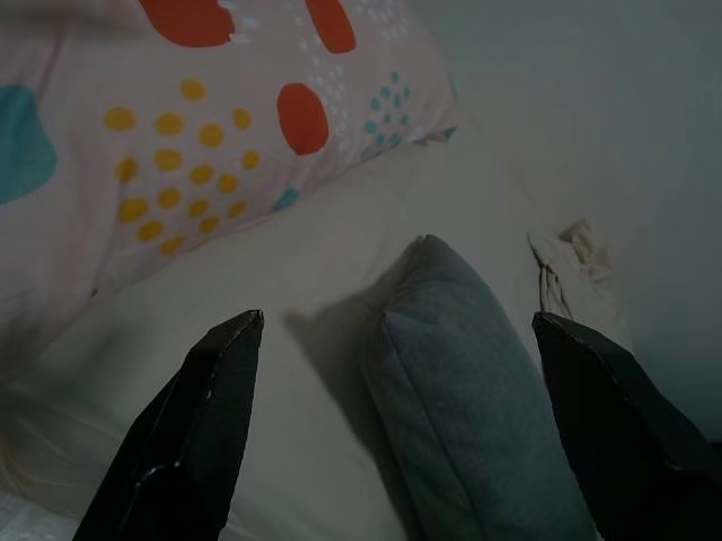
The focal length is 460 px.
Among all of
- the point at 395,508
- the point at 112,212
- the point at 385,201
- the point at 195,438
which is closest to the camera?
the point at 195,438

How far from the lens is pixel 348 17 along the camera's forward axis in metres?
0.43

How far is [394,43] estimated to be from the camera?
1.589 ft

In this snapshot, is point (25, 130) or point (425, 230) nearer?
point (25, 130)

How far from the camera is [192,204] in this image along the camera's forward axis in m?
0.29

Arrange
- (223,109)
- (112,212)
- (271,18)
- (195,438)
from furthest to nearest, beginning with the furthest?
(271,18), (223,109), (112,212), (195,438)

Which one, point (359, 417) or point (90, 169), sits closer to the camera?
point (90, 169)

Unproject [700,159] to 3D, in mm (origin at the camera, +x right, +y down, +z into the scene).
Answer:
(652, -205, 869)

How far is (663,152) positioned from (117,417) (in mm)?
1001

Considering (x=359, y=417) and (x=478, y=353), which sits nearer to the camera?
(x=478, y=353)

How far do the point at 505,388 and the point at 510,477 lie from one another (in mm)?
69

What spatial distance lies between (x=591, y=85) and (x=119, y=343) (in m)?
0.90

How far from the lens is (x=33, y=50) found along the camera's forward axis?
0.750 ft

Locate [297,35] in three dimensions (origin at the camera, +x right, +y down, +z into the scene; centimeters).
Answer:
(-4.9, -18.7, 36.9)

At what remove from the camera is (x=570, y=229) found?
104.1 cm

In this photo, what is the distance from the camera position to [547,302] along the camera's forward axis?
2.876 ft

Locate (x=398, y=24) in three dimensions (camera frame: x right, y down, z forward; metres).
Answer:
(0.045, -0.269, 0.506)

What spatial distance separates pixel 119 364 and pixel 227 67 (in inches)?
8.32

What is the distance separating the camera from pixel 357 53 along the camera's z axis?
0.43 meters

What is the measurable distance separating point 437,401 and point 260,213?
0.662 ft

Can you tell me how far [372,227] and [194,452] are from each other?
1.592ft

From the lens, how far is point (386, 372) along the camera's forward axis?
34.8 centimetres

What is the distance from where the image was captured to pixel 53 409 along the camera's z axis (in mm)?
291
